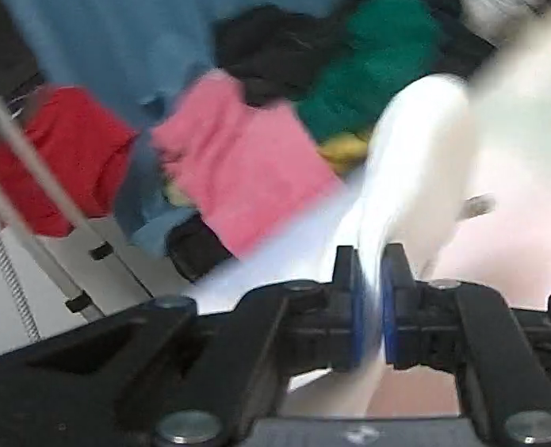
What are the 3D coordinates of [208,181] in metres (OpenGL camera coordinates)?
(-0.144, 0.089, -1.277)

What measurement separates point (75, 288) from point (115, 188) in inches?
10.88

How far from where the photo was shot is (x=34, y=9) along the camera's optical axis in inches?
53.04

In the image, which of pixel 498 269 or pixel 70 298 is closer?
pixel 498 269

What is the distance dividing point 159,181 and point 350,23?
586mm

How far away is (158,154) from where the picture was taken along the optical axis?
1390 mm

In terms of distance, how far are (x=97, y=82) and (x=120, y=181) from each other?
0.290 metres

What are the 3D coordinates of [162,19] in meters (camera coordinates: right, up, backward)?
(-0.310, 0.524, -1.477)

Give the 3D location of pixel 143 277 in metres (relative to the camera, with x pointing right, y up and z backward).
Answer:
(-0.331, -0.141, -1.455)

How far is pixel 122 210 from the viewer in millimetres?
1414

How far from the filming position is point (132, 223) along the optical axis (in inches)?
55.83

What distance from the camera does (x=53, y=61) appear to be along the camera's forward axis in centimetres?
139.9

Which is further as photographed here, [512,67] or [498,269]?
[512,67]

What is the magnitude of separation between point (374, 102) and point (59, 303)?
116.4cm

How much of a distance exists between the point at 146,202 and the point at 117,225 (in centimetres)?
9.3

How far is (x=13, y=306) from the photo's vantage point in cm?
170.9

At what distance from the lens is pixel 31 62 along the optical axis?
1534 mm

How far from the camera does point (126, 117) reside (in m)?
1.510

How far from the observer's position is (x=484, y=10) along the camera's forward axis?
117.6 cm

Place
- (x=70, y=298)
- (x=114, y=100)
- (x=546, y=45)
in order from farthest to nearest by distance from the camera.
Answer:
(x=114, y=100), (x=70, y=298), (x=546, y=45)

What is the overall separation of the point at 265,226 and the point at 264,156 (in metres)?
0.181

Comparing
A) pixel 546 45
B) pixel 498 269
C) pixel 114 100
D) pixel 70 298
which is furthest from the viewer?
pixel 114 100

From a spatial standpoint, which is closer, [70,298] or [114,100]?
[70,298]
